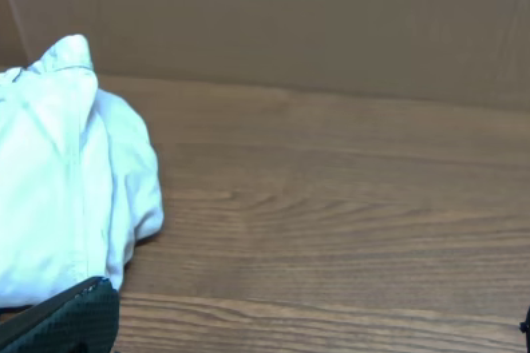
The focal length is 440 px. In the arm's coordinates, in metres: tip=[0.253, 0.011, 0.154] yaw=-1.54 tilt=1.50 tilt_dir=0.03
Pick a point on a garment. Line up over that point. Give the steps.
Garment: at (28, 194)
Where the gripper would land: below the picture
Gap right in the picture ≈ -0.182 m
Gap up in the picture ≈ 0.158 m
Picture right, in the arm's axes = (cos(yaw), sin(yaw)) = (cos(-1.54), sin(-1.54)) = (0.031, -1.000)
Picture up, in the arm's axes = (-sin(yaw), cos(yaw)) = (1.000, 0.031)
Move = gap right × picture right + gap up × picture up = -0.182 × (0.031, -1.000) + 0.158 × (1.000, 0.031) = (0.152, 0.187) m
Goal = tip + move = (0.253, 0.011) + (0.152, 0.187) = (0.405, 0.198) m
Distance to move = √(0.152² + 0.187²) = 0.241 m
Lined up already (within 0.02 m)? 0.241 ≥ 0.02, so no
